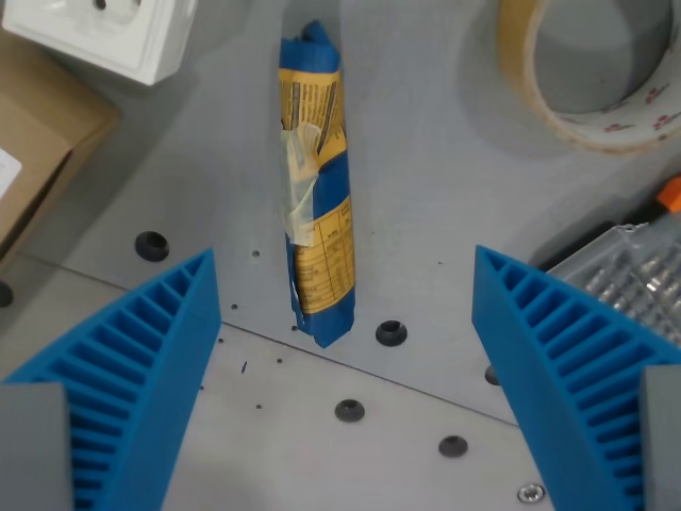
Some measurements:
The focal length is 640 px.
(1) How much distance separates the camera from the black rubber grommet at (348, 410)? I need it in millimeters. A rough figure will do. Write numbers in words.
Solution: three hundred ninety-one millimetres
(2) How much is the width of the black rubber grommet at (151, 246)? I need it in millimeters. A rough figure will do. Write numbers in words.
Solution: seventeen millimetres
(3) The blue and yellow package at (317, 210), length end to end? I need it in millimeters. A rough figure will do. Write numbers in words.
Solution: one hundred fifty-three millimetres
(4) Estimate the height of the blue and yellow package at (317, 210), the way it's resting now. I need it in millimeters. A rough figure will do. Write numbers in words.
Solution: thirty-eight millimetres
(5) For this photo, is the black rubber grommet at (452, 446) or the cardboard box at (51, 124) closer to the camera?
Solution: the cardboard box
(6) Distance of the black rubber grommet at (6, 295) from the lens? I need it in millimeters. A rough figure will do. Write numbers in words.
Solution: three hundred fifty-seven millimetres
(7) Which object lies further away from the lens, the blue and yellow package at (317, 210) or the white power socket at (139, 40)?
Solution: the blue and yellow package
